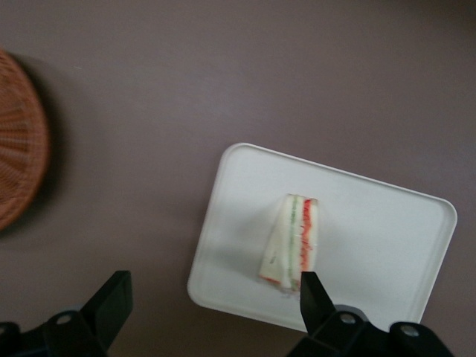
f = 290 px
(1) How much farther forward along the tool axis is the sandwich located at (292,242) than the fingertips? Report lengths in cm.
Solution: 25.4 cm ahead.
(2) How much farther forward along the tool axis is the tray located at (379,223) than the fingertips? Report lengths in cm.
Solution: 28.0 cm ahead.
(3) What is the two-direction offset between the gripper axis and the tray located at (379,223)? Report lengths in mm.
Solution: The sideways and vertical offset from the gripper's axis to the tray located at (379,223) is 233 mm to the right and 60 mm down.
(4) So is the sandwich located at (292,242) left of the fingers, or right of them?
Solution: Should be right.
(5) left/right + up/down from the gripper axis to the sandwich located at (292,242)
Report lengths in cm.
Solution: It's 9.2 cm to the right and 8.0 cm down.
